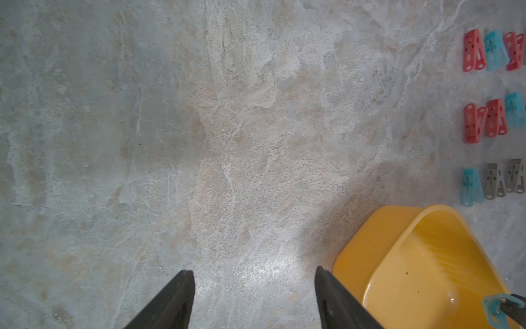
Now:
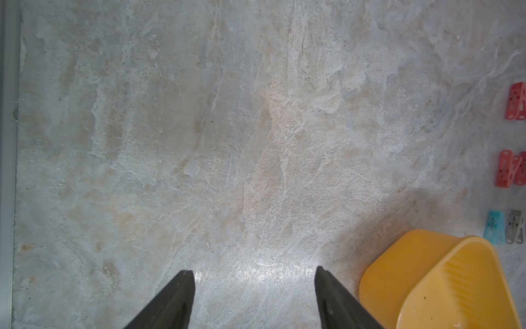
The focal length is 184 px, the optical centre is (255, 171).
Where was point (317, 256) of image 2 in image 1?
[282, 255]
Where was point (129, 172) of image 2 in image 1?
[61, 214]
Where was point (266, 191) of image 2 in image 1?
[213, 201]
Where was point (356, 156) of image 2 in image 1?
[305, 145]
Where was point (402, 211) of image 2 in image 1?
[366, 190]
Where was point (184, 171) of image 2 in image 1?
[120, 200]
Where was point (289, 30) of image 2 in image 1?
[206, 32]
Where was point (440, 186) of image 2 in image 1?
[404, 156]
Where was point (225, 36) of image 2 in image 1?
[136, 53]
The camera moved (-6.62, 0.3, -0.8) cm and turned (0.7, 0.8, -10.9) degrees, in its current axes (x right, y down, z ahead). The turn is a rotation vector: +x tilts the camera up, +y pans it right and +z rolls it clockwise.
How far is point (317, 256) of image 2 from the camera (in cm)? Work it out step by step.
In image 1: (282, 255)
Lens distortion: small, but non-square pixels can throw off triangulation
Depth ≈ 22.7 cm
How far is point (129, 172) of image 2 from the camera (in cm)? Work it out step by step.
In image 1: (61, 214)
Lens distortion: small
Without the rotation = (61, 214) rotated by (-0.7, -0.8, 10.9) degrees = (50, 179)
Parallax in x = 50 - 129 = -79 px
Pixels from centre = 50 - 255 = -205 px
Depth = (focal length × move right - pixels from centre × move ahead) / parallax = (184 × (-6.62) - (-205) × (-0.8)) / (-79) = (-1218.08 - 164) / (-79) = -1382.08 / (-79) = 17.5 cm
